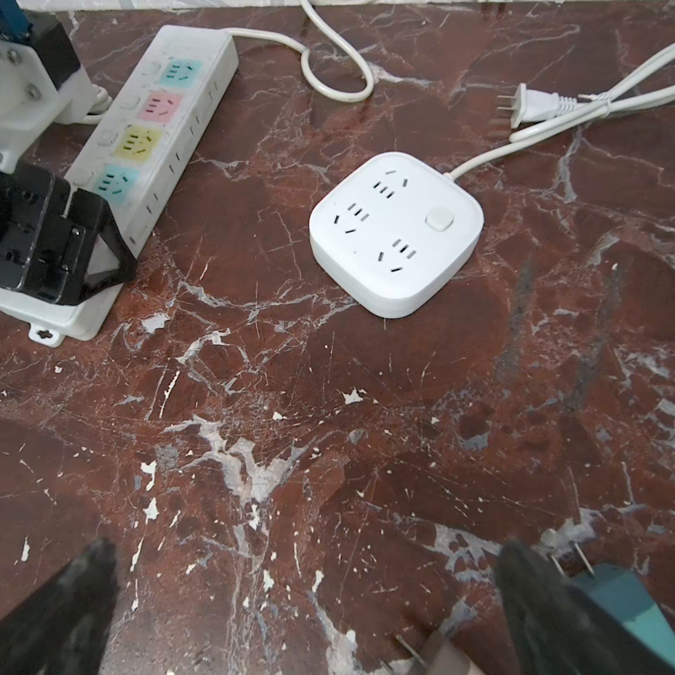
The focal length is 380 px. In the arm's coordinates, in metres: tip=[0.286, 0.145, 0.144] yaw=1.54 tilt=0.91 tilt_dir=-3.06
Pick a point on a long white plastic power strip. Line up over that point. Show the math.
Long white plastic power strip: at (130, 162)
Where the gripper would land: (334, 541)
Offset right in the picture: about -0.152 m
Offset up in the picture: about 0.265 m
Picture right, in the arm's axes = (cos(yaw), sin(yaw)) = (cos(1.54), sin(1.54)) = (0.031, 1.000)
Picture up, in the arm's axes = (-sin(yaw), cos(yaw)) = (-1.000, 0.031)
Move = offset right * picture right + offset up * picture up = -0.152 * (0.031, 1.000) + 0.265 * (-1.000, 0.031) = (-0.270, -0.144) m
Goal = tip + move = (0.286, 0.145) + (-0.270, -0.144) = (0.016, 0.001) m
Length of the move = sqrt((-0.270)^2 + (-0.144)^2) = 0.306 m
Lined up to begin with (within 0.02 m)? 0.306 >= 0.02, so no
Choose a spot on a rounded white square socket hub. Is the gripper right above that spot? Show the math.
Rounded white square socket hub: at (396, 223)
Where the gripper would land: (334, 541)
Offset right in the picture: about 0.053 m
Offset up in the picture: about 0.181 m
Picture right, in the arm's axes = (cos(yaw), sin(yaw)) = (cos(1.54), sin(1.54)) = (0.031, 1.000)
Picture up, in the arm's axes = (-sin(yaw), cos(yaw)) = (-1.000, 0.031)
Move = offset right * picture right + offset up * picture up = 0.053 * (0.031, 1.000) + 0.181 * (-1.000, 0.031) = (-0.179, 0.059) m
Goal = tip + move = (0.286, 0.145) + (-0.179, 0.059) = (0.107, 0.204) m
Length of the move = sqrt((-0.179)^2 + 0.059^2) = 0.188 m
Lined up (within 0.02 m)? 0.188 >= 0.02, so no
